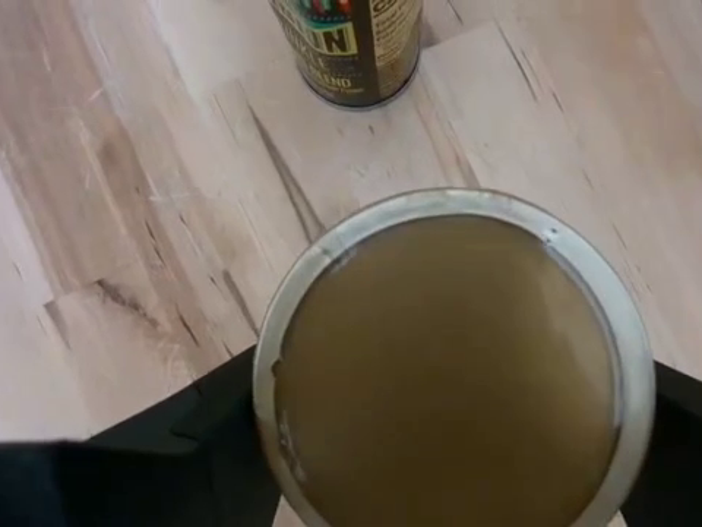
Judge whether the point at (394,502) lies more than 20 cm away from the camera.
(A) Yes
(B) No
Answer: B
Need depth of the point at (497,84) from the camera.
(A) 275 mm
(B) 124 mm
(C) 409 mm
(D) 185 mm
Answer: D
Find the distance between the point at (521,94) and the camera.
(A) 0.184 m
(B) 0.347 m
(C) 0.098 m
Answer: A
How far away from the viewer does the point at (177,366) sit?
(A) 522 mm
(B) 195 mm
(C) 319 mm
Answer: B
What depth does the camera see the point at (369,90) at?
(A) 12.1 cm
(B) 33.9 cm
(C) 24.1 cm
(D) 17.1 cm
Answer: D
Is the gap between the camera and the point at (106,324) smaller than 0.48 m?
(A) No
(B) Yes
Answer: B
